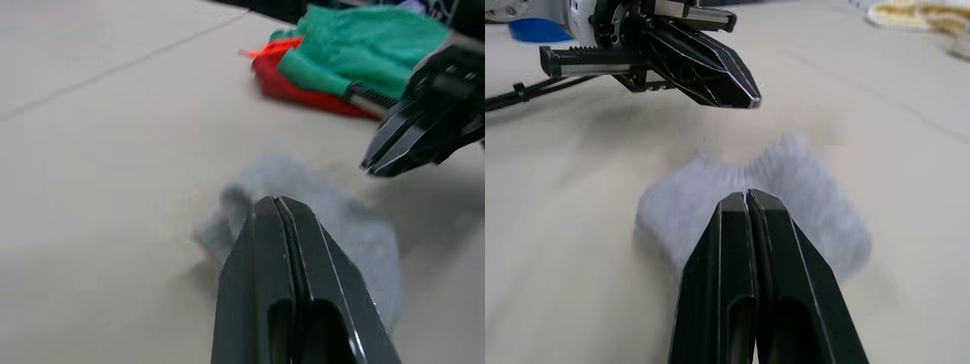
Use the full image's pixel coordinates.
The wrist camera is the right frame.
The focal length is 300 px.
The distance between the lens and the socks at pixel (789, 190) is 14.6 cm.
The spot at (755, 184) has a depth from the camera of 17.2 cm.
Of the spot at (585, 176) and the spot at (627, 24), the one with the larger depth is the spot at (585, 176).
